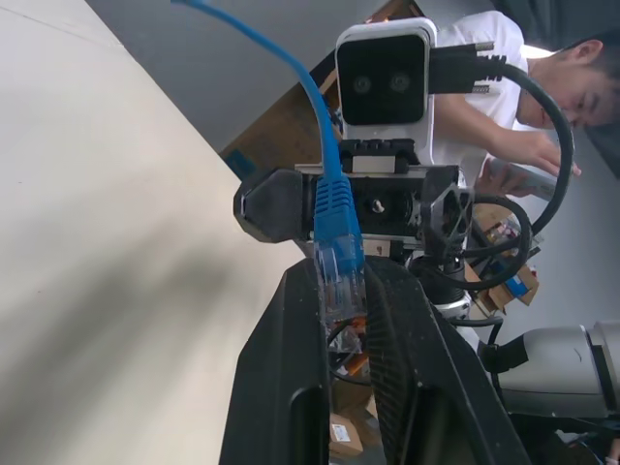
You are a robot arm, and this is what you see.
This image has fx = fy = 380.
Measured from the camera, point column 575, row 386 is 11 inches away.
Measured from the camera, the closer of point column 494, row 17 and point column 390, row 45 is point column 390, row 45.
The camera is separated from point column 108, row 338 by 10 inches.
